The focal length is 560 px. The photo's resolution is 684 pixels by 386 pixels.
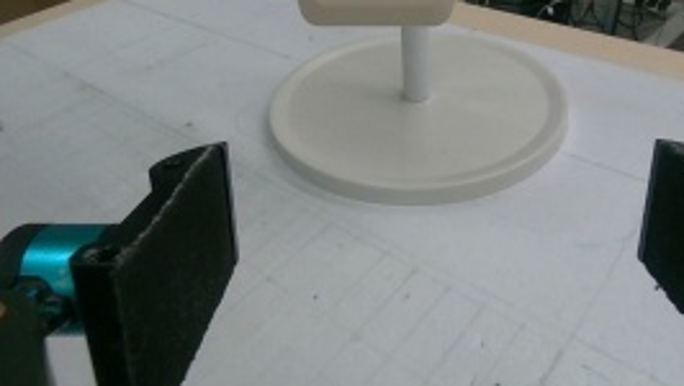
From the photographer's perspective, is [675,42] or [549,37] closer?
[549,37]

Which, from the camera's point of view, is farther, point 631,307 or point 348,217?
point 348,217

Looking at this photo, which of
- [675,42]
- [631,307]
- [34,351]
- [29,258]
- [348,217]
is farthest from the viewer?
[675,42]

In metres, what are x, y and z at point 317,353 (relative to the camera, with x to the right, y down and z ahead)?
(-0.010, 0.071, 0.255)

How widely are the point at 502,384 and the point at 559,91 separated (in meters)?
0.226

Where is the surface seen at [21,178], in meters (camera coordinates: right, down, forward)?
(-0.211, -0.010, 0.385)

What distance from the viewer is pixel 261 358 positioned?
10.08 inches

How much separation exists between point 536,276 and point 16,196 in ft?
1.045

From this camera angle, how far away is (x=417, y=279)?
0.280 metres

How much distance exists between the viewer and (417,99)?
0.385 meters

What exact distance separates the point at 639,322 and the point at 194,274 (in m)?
0.227

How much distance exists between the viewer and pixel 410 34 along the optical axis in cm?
35.6

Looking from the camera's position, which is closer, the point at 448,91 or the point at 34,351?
the point at 34,351

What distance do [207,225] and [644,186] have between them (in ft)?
0.968

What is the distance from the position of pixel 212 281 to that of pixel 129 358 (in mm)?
26

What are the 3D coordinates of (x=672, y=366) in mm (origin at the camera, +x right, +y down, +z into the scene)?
(138, 72, 228)

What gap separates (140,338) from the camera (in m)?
0.072

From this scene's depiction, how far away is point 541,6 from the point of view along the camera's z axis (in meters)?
1.812

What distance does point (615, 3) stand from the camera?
1.665m

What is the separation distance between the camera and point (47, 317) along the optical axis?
0.238 ft

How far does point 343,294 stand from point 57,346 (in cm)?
13.5

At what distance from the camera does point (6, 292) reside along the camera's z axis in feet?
0.223

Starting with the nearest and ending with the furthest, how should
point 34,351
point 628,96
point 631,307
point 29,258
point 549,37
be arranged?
point 34,351
point 29,258
point 631,307
point 628,96
point 549,37
